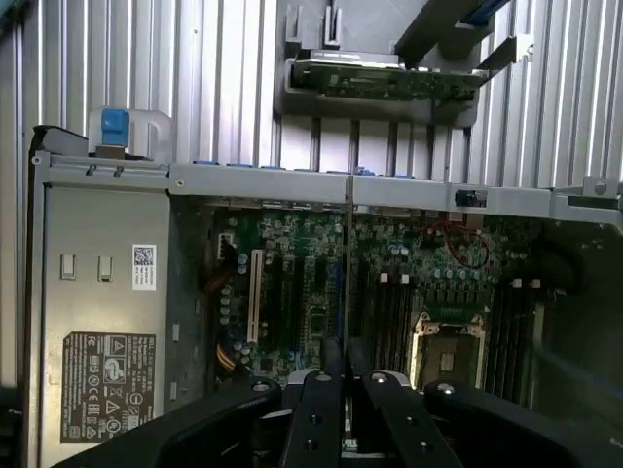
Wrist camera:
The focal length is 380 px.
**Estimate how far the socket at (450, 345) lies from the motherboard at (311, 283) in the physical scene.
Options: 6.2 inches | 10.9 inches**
6.2 inches

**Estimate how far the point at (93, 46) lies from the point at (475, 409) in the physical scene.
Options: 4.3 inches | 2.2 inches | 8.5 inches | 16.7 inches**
16.7 inches

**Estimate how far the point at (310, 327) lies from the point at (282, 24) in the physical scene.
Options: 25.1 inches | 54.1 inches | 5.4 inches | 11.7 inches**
11.7 inches

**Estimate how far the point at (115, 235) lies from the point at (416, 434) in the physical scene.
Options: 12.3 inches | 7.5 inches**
7.5 inches

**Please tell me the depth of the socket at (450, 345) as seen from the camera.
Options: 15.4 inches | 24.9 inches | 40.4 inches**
15.4 inches

